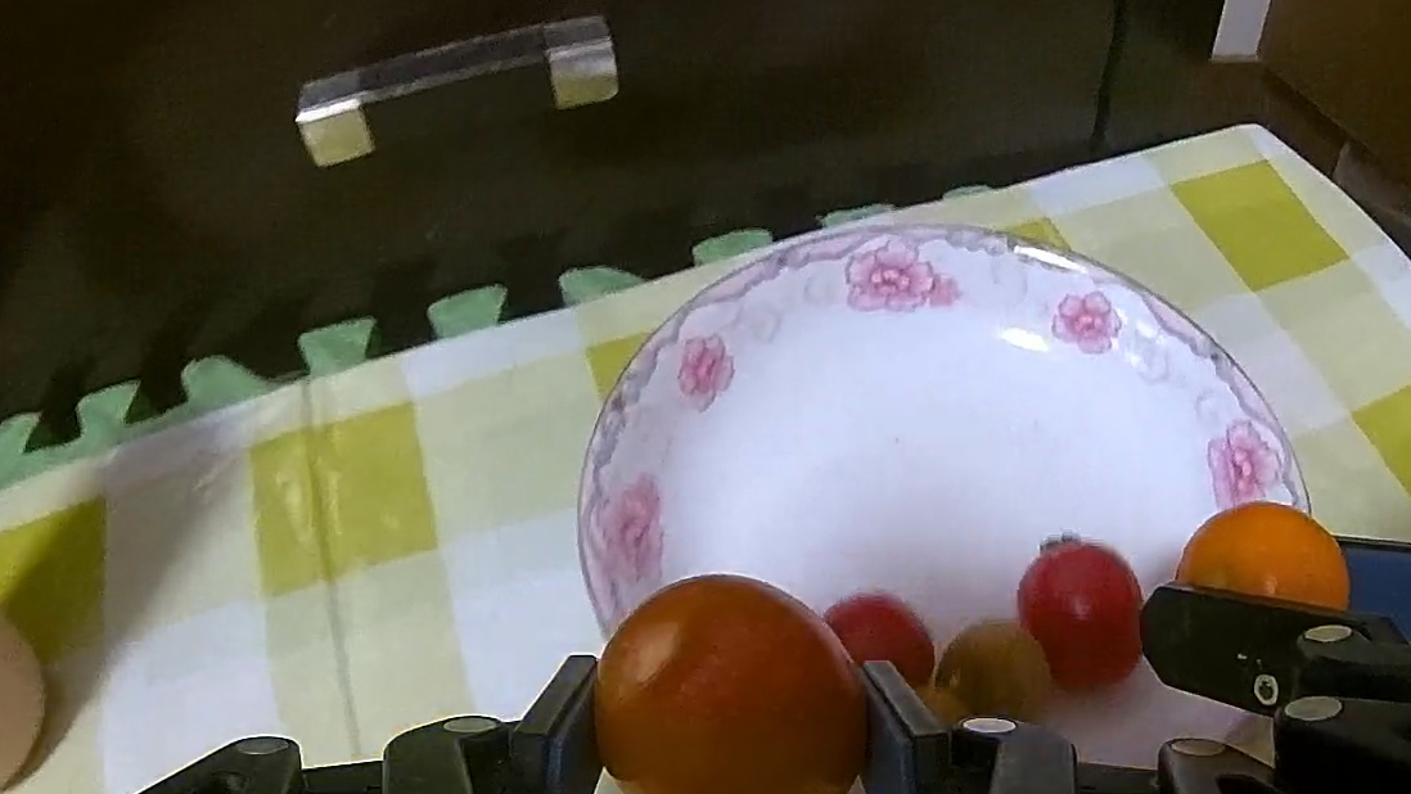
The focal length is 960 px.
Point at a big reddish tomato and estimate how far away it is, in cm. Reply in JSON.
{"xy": [730, 720], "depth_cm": 12.5}
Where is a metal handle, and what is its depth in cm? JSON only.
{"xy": [573, 53], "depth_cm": 24.5}
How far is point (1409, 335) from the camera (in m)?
0.29
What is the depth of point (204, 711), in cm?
22.4
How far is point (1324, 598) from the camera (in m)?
0.15
